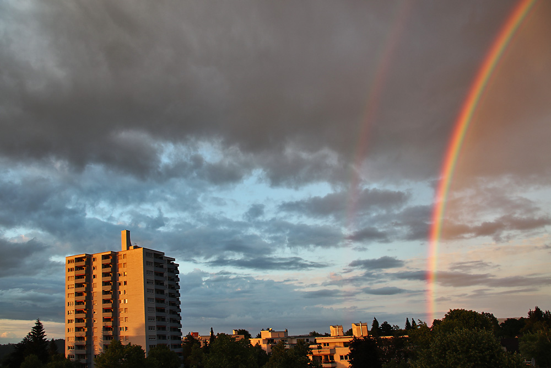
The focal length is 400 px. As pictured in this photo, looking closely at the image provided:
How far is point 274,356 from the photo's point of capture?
2566 inches

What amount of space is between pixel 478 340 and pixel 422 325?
4292 cm

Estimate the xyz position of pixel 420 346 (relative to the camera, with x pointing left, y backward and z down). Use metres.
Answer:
(-26.09, -72.44, 29.11)

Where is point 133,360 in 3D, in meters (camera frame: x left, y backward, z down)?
(24.16, -68.38, 29.81)

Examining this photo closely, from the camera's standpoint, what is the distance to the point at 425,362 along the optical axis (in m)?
42.3

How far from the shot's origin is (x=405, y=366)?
2968 inches

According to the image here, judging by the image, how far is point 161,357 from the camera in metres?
79.1

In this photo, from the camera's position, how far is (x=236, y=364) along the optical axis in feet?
195

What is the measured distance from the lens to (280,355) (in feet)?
213

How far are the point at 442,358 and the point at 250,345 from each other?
37.5 metres

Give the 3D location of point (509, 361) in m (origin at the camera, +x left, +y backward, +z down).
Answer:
(-21.52, -37.00, 16.29)

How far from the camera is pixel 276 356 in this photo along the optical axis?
6500 centimetres

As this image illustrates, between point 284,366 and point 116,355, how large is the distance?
28.3 meters

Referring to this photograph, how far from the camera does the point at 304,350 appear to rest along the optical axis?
217 feet

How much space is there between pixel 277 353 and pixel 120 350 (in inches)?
1055

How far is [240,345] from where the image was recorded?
61.7m
